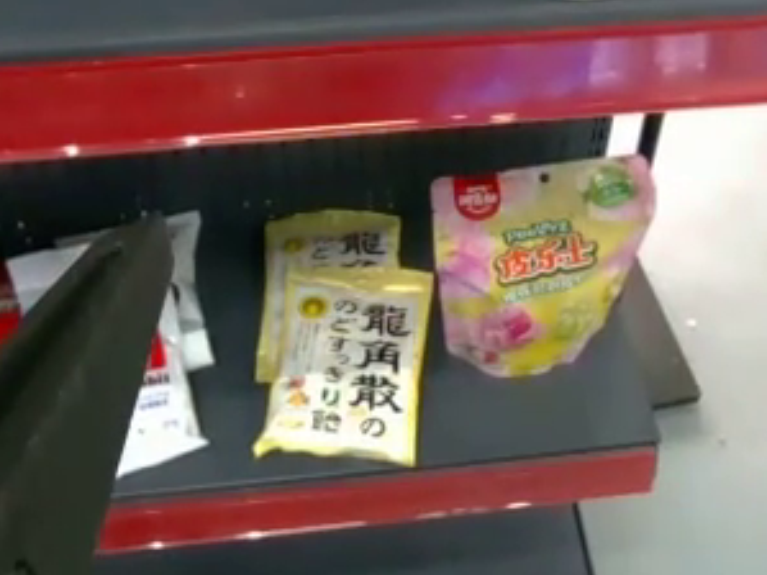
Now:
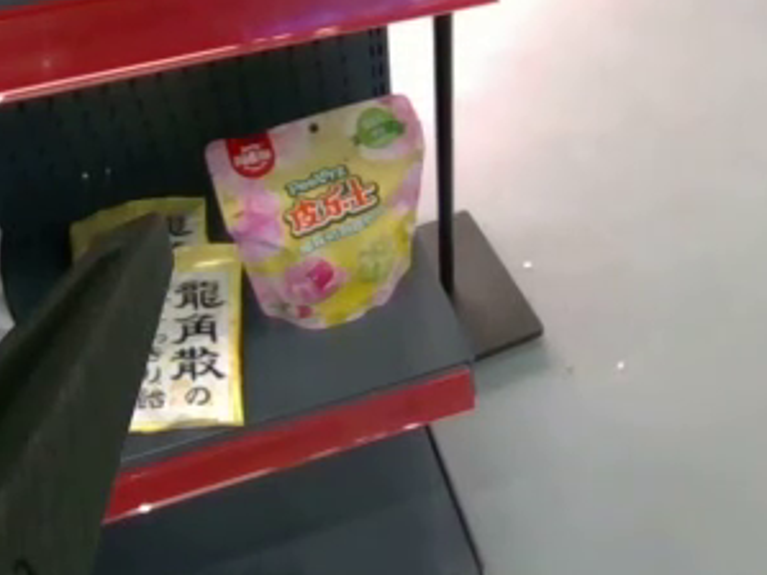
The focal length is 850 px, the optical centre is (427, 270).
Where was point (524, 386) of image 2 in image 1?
[673, 452]
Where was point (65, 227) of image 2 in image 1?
[261, 225]
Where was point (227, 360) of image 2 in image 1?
[405, 394]
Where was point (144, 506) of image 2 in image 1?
[302, 528]
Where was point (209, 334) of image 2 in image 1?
[391, 364]
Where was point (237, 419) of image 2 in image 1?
[408, 458]
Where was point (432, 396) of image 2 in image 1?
[609, 471]
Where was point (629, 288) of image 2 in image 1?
out of view
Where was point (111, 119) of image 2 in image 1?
hidden
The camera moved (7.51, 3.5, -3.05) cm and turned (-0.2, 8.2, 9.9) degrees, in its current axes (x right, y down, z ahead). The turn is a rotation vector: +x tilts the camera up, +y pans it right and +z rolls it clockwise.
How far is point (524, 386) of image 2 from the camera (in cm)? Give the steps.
Match in image 1: (673, 452)
Lens distortion: small
Without the rotation = (673, 452) rotated by (0.2, -8.2, -9.9) degrees = (572, 410)
Parallax in x = 572 − 524 = 48 px
Pixels from centre = 572 − 427 = 145 px
Depth = (focal length × move right − pixels from centre × move ahead) / parallax = (850 × 7.51 − 145 × (-3.05)) / 48 = (6383.5 − (-442.25)) / 48 = 6825.75 / 48 = 142.2 cm
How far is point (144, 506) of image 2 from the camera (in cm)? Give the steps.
Match in image 1: (302, 528)
Lens distortion: small
Without the rotation = (302, 528) rotated by (0.2, -8.2, -9.9) degrees = (223, 561)
Parallax in x = 223 − 144 = 79 px
Pixels from centre = 223 − 427 = -204 px
Depth = (focal length × move right − pixels from centre × move ahead) / parallax = (850 × 7.51 − (-204) × (-3.05)) / 79 = (6383.5 − 622.2) / 79 = 5761.3 / 79 = 72.9 cm
